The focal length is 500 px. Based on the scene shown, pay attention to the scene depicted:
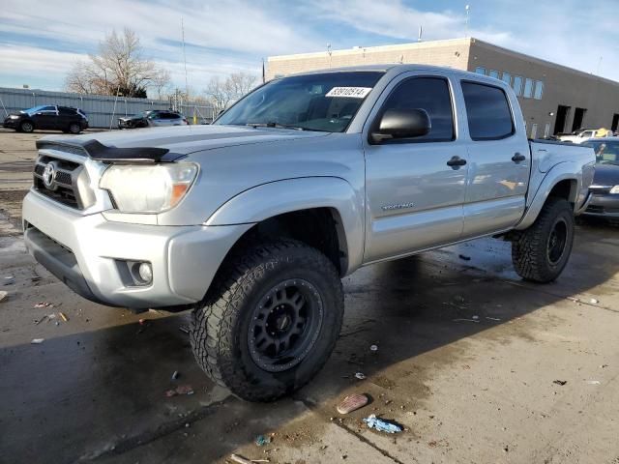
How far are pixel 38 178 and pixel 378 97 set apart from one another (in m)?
2.30

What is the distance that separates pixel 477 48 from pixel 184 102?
2390cm

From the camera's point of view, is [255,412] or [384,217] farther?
[384,217]

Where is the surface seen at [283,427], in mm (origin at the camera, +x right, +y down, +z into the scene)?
(-134, 1028, 2625)

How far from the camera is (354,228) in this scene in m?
3.07

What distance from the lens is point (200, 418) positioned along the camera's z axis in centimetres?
267

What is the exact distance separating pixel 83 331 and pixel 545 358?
10.9 ft

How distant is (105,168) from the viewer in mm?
2527

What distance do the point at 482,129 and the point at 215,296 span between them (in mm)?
2818

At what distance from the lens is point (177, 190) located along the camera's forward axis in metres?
2.38

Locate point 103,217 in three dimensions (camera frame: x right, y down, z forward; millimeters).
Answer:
(-1022, -74, 2475)

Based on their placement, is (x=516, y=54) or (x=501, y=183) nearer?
(x=501, y=183)

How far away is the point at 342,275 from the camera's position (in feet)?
10.6

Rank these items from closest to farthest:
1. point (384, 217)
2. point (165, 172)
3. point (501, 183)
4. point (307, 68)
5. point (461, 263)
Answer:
1. point (165, 172)
2. point (384, 217)
3. point (501, 183)
4. point (461, 263)
5. point (307, 68)

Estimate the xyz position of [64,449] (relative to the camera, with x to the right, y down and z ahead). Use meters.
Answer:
(-1.17, 1.03, 2.38)

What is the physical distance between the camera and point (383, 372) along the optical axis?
3242 mm

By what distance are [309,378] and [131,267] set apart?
1.23 metres

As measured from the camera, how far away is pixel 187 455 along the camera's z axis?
237 cm

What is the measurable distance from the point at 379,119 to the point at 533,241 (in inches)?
105

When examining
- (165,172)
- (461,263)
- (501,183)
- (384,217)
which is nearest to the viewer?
(165,172)

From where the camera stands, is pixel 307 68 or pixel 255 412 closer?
pixel 255 412

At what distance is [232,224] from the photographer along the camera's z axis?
8.11 feet

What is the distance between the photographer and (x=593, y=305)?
475 centimetres
